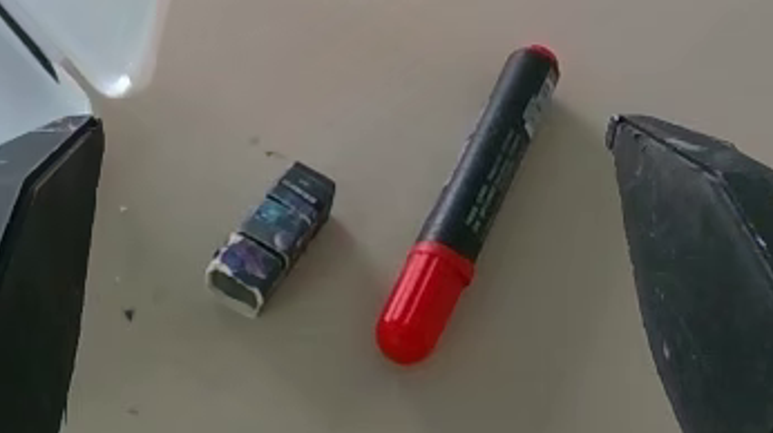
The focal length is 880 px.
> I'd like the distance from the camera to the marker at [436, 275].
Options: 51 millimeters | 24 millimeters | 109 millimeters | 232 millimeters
232 millimeters
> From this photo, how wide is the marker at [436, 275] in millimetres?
16 millimeters
